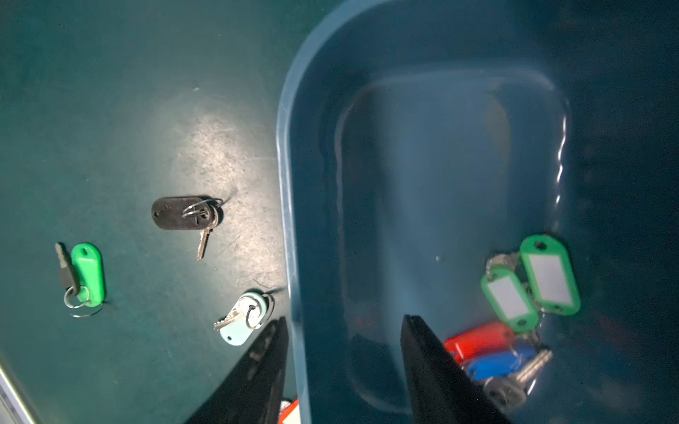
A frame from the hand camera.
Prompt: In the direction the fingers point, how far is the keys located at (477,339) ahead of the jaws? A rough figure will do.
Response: 5 cm

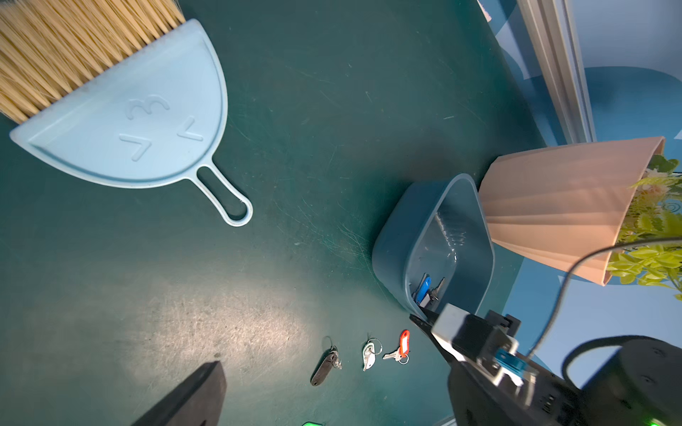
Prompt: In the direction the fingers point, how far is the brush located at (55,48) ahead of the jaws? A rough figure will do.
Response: 9 cm

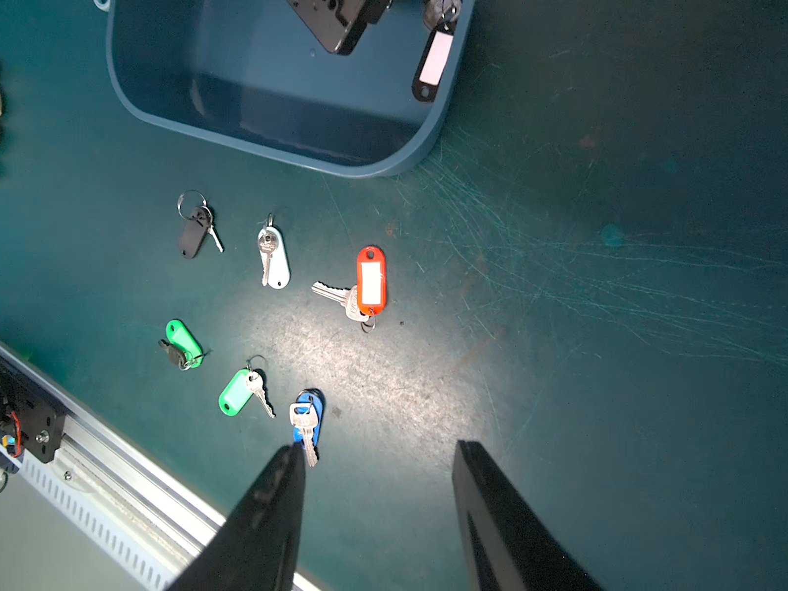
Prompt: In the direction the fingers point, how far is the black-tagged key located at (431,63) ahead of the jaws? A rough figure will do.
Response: 20 cm

